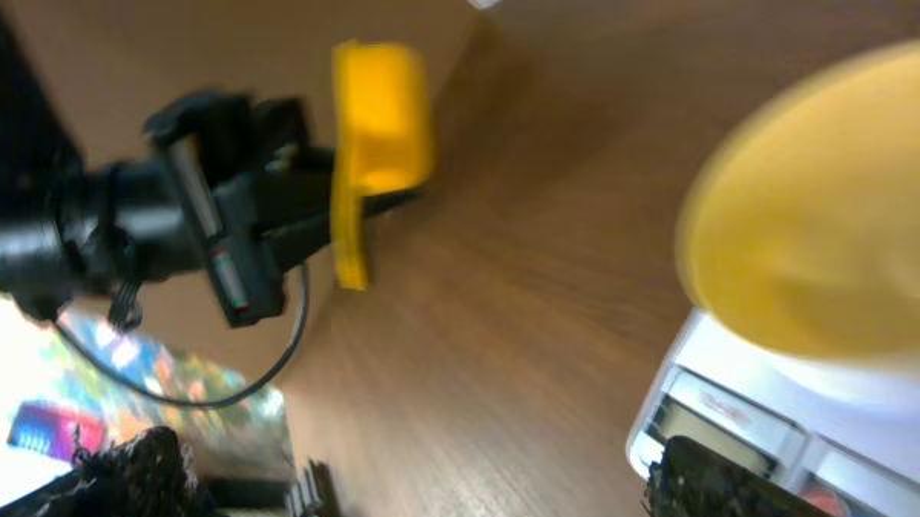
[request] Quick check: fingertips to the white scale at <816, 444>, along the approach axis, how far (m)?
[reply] 0.081
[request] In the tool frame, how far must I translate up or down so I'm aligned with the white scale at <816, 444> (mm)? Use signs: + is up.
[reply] -73
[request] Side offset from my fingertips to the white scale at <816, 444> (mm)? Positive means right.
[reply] +157
